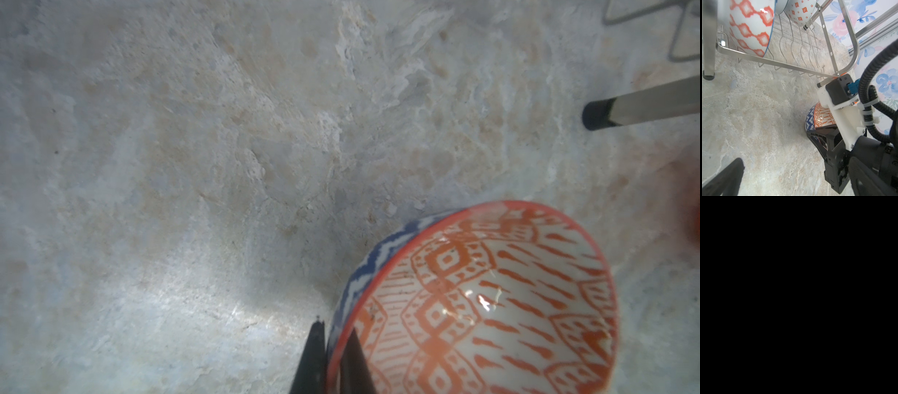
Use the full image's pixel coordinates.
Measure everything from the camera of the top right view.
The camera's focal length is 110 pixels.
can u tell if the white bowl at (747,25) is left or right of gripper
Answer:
Left.
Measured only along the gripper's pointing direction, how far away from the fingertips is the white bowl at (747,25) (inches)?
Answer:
3.4in.
